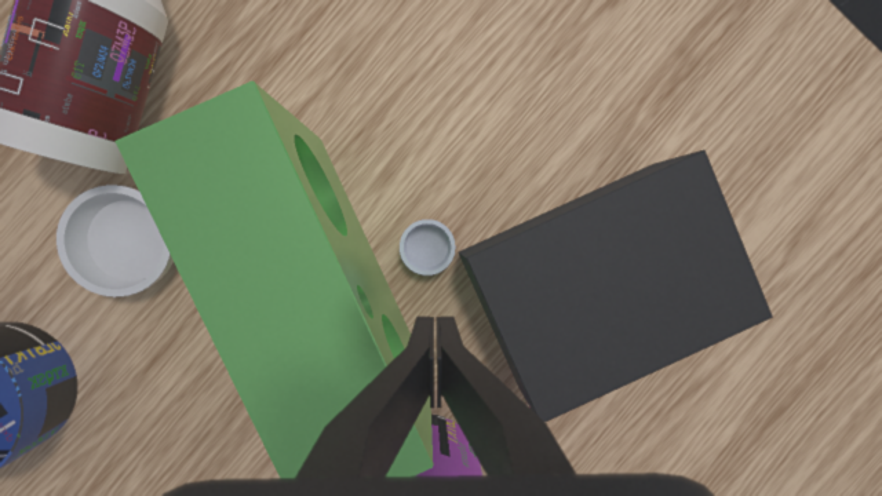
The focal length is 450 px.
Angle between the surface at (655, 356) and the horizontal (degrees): 0
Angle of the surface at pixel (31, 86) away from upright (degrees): 82
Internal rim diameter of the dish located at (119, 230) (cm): 5
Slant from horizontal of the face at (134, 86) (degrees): 86
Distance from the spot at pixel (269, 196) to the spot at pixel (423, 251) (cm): 12
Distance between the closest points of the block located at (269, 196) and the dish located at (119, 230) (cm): 4
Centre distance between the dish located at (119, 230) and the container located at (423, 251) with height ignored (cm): 17
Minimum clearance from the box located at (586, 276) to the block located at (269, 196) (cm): 5
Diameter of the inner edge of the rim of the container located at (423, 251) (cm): 3
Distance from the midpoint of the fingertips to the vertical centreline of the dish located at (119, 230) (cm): 17
